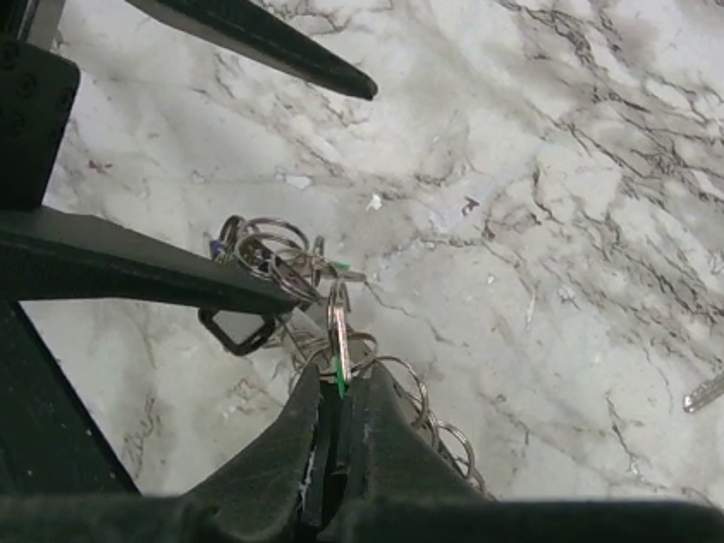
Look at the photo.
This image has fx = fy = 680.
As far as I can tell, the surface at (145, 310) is 34 cm from the camera.
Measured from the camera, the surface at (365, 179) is 34 cm away.
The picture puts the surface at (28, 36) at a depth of 17 cm.
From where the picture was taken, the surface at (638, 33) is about 33 cm away.
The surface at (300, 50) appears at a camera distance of 15 cm.
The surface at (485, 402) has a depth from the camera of 30 cm.
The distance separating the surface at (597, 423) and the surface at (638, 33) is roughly 19 cm.
